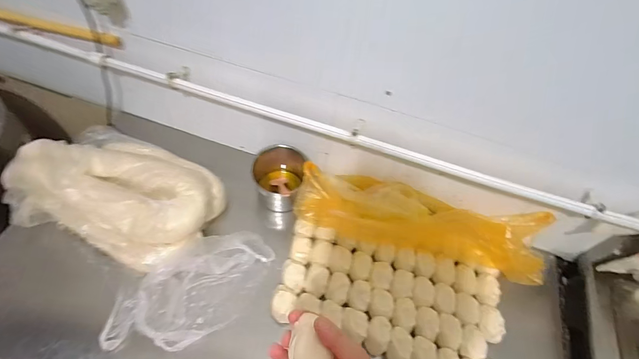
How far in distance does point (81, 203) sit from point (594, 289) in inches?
42.65

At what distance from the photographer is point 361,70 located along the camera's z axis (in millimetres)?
902

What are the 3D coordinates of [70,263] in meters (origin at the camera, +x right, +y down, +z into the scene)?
(-0.523, 0.177, 0.708)

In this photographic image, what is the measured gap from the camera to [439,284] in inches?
28.42

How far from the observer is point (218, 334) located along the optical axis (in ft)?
2.10

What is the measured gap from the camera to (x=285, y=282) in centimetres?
69.6

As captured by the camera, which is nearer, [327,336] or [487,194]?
[327,336]

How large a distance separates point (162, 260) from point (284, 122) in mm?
363

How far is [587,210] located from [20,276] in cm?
108.9

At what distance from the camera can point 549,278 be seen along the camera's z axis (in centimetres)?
79.1

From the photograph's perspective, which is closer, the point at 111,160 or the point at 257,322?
the point at 257,322

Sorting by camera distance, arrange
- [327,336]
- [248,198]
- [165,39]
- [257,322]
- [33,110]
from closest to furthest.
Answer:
[327,336], [257,322], [165,39], [248,198], [33,110]

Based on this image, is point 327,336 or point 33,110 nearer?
point 327,336

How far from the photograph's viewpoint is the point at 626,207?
64.1cm

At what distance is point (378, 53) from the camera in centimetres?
87.3

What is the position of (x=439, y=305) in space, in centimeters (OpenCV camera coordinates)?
(24.4, 25.5, 69.5)

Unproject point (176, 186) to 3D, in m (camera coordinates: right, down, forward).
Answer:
(-0.311, 0.015, 0.732)

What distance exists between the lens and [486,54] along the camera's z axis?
74.7 cm

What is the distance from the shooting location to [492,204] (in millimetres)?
732

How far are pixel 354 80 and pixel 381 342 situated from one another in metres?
0.64

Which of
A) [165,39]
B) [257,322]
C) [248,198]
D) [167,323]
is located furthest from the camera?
[248,198]

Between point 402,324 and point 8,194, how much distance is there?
87.7 centimetres

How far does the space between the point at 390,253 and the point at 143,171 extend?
0.57 m
